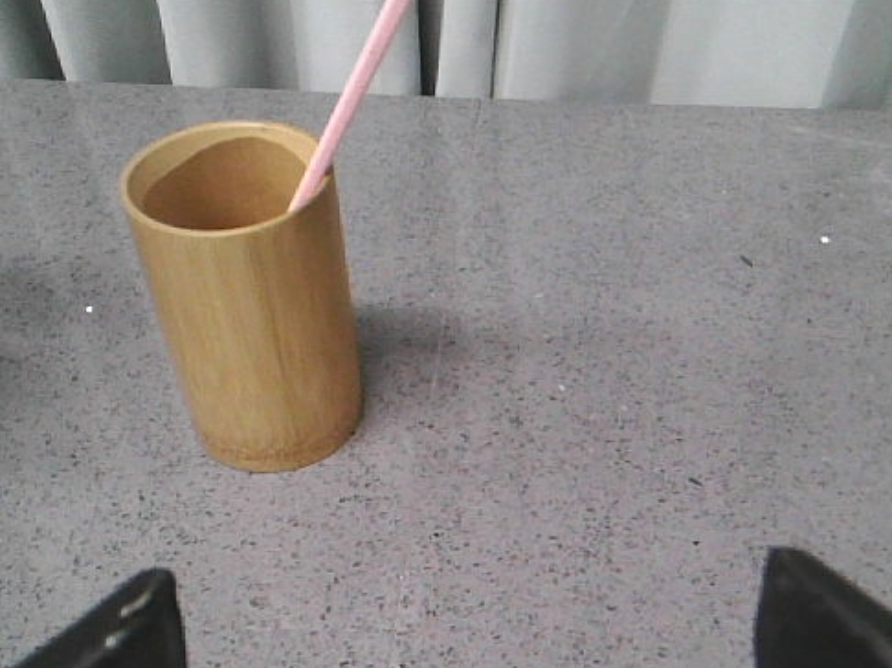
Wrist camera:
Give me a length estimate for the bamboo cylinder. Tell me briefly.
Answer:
Probably 14.5 centimetres.
